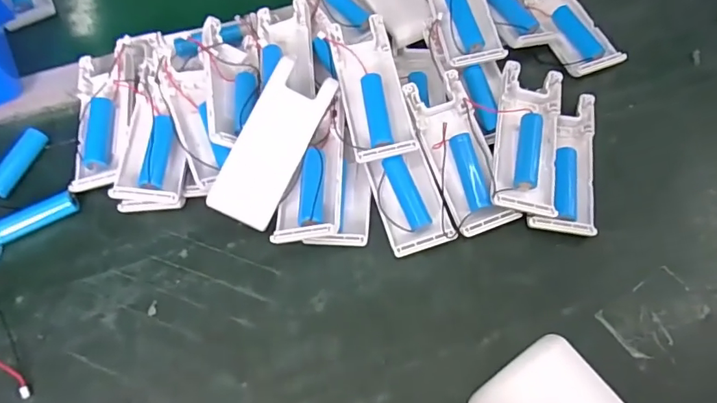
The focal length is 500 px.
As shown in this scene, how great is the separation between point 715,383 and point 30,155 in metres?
0.438

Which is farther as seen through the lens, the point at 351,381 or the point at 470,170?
the point at 470,170

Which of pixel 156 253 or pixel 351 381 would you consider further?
pixel 156 253

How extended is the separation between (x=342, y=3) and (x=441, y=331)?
0.850 feet

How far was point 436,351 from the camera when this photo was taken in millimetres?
279

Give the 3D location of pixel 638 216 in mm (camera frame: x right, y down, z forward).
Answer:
(176, 10, 310)

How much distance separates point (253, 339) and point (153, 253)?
87mm

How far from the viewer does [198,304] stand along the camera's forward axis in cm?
29.8

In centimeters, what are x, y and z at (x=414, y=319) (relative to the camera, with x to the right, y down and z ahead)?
(3.2, 6.7, 28.6)

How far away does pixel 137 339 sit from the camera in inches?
11.46

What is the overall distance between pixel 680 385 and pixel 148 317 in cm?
29.8

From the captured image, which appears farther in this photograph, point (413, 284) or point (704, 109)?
point (704, 109)

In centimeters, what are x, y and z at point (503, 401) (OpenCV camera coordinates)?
(6.6, 9.1, 22.6)

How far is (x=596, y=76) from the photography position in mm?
360

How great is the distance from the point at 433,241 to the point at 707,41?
26.8 centimetres

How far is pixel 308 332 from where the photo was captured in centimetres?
28.7

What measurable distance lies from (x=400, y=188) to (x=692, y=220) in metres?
0.182

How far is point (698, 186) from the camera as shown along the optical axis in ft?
1.033

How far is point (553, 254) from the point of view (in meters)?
0.299

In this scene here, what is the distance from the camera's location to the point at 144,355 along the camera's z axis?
0.287 metres

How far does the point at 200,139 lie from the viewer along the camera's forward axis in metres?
0.326
